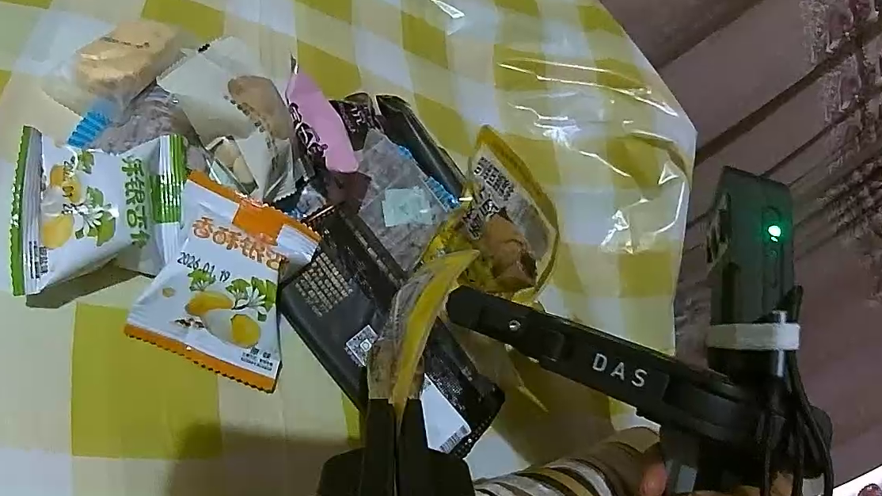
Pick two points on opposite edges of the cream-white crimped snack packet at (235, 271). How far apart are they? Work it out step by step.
Real size ≈ 6.6 cm
Endpoints: (196, 363), (264, 205)
Size in pixels = √((264 − 196)² + (363 − 205)²) = 172 px
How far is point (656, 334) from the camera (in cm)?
43.8
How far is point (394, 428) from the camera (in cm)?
11.0
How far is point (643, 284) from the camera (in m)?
0.439
